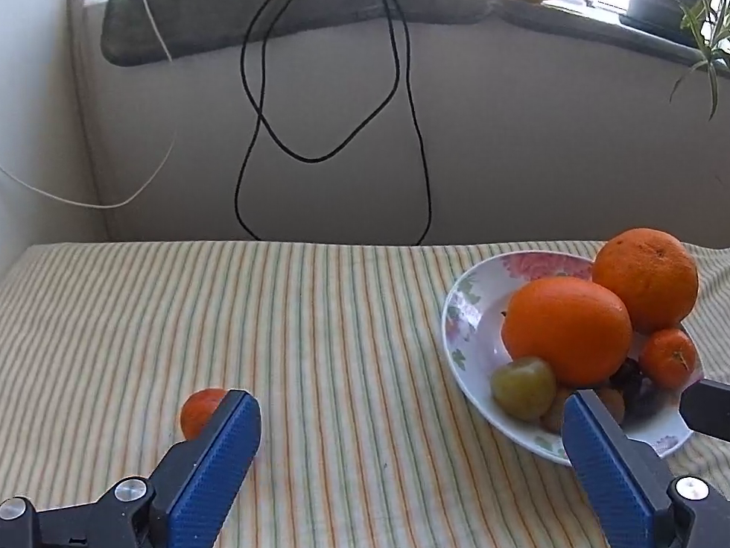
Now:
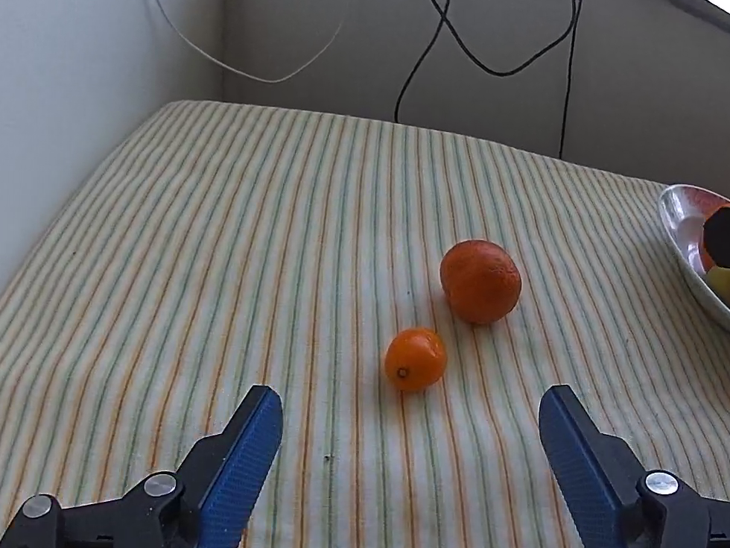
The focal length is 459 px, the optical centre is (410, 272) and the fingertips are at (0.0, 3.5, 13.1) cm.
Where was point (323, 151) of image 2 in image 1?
[130, 291]
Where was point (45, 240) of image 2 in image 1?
out of view
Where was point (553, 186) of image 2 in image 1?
[348, 287]
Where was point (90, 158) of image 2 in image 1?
out of view
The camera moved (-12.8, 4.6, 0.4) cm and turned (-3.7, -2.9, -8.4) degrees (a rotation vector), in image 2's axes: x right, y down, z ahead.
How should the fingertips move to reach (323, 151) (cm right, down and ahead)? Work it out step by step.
Match in image 1: (130, 291)
Lens distortion: too large to triangulate
Estimated depth ≈ 29.0 cm
Right of the camera ≈ -5.7 cm
Down from the camera ≈ -7.9 cm
Offset = (right, down, depth) - fingertips = (-5.7, -7.9, 29.0) - (0.0, 3.5, 13.1) = (-5.7, -11.4, 15.9) cm
Is that point where the fingertips would close? no
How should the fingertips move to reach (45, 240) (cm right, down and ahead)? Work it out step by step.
Match in image 1: out of view, so can't triangulate
Estimated depth ≈ 18.8 cm
Right of the camera ≈ -19.6 cm
Down from the camera ≈ -1.7 cm
Offset = (right, down, depth) - fingertips = (-19.6, -1.7, 18.8) - (0.0, 3.5, 13.1) = (-19.6, -5.2, 5.7) cm
Is that point where the fingertips would close? no
